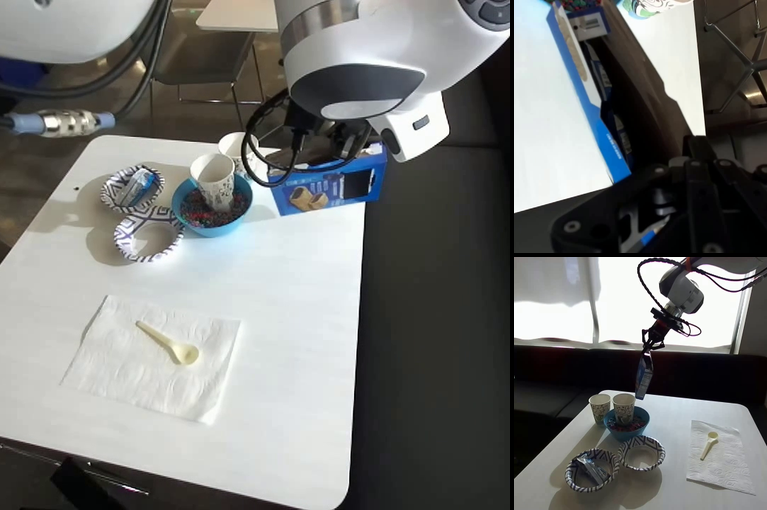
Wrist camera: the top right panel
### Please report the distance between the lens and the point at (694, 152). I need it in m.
0.14 m

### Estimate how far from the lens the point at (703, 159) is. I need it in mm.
135 mm

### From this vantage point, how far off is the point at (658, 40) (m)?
0.46 m

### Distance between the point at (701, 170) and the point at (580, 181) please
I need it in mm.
300 mm

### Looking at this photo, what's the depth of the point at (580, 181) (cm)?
39 cm

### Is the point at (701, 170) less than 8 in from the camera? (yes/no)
yes

